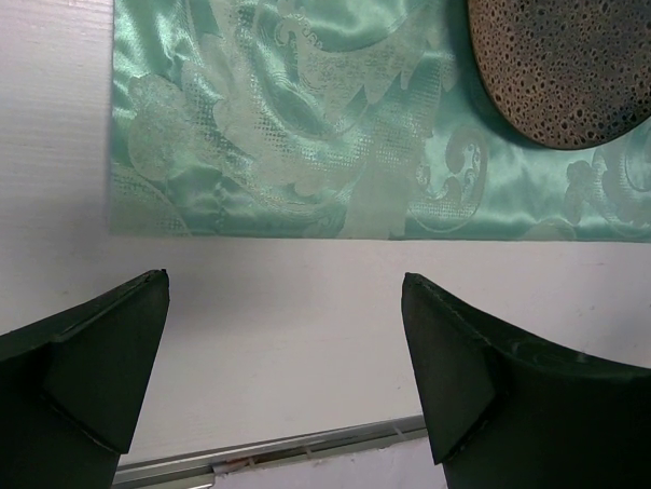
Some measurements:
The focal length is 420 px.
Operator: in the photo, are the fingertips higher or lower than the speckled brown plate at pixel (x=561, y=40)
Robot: Lower
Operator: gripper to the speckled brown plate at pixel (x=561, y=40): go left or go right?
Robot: right
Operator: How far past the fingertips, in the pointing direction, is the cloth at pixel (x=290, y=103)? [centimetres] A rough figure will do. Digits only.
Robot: 13
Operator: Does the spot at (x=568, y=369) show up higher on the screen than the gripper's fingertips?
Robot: No
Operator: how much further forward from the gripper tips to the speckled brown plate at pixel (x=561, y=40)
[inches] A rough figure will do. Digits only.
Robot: 8
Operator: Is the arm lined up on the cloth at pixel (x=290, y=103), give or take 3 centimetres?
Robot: Yes
